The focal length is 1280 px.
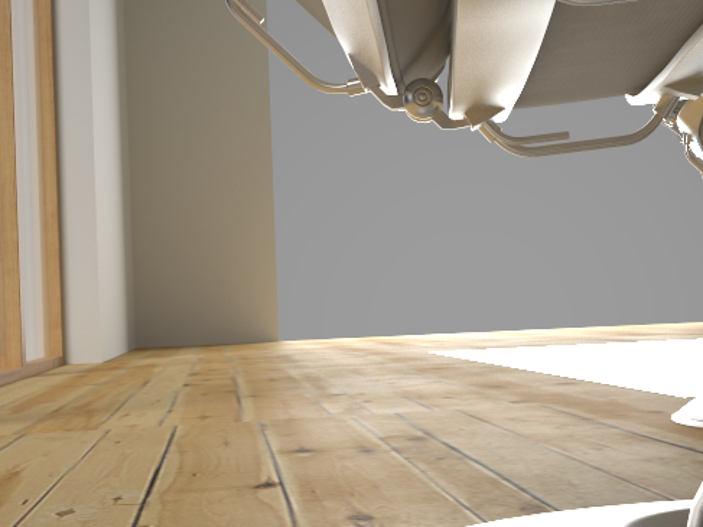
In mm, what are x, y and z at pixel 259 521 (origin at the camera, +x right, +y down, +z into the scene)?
(-69, 195, 974)

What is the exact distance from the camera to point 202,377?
3.28 metres

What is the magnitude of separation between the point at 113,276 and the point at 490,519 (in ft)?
15.2

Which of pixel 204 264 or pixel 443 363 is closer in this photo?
pixel 443 363

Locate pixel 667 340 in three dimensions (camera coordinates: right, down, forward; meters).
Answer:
(1.13, 0.27, 4.50)

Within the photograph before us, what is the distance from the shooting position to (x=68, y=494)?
1187mm

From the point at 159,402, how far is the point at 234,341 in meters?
4.48

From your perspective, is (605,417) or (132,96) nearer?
(605,417)

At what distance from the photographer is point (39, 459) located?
1.50 m

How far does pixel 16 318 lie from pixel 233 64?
3454mm

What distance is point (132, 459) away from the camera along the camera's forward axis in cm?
145

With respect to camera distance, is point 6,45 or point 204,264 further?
point 204,264

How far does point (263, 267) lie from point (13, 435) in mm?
5067

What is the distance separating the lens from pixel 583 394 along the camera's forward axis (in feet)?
6.85

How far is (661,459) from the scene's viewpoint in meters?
1.21

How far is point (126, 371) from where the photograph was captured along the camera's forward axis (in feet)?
12.6

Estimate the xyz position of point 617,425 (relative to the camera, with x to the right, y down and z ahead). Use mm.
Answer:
(329, 201, 1563)

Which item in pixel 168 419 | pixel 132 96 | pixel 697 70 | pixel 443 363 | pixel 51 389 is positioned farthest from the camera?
pixel 132 96

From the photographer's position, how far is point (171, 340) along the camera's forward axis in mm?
6842

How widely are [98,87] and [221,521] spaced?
168 inches

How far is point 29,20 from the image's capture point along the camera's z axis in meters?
4.30

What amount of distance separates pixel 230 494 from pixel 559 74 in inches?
25.6

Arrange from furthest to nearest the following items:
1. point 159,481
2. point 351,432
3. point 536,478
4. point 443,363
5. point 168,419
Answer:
point 443,363, point 168,419, point 351,432, point 159,481, point 536,478
